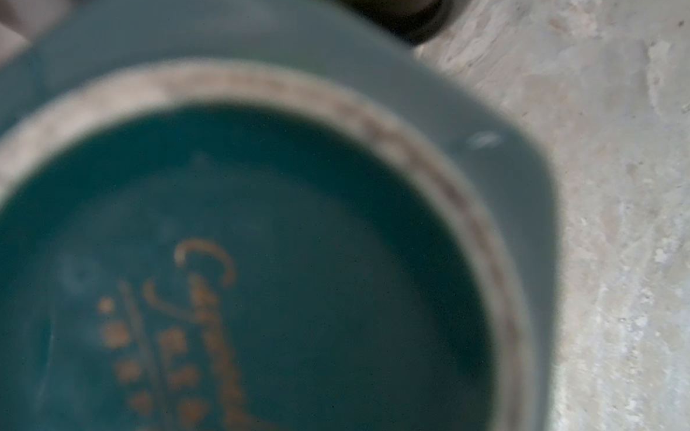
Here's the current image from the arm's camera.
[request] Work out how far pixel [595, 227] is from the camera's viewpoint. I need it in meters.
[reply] roughly 0.181 meters
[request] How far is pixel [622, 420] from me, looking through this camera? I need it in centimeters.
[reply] roughly 20.0 centimeters
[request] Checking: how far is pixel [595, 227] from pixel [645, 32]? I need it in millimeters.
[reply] roughly 66 millimeters
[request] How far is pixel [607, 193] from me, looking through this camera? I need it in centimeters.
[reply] roughly 18.0 centimeters
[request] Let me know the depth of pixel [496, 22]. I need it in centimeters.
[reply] roughly 15.7 centimeters
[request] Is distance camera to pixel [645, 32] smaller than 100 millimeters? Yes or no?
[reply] no
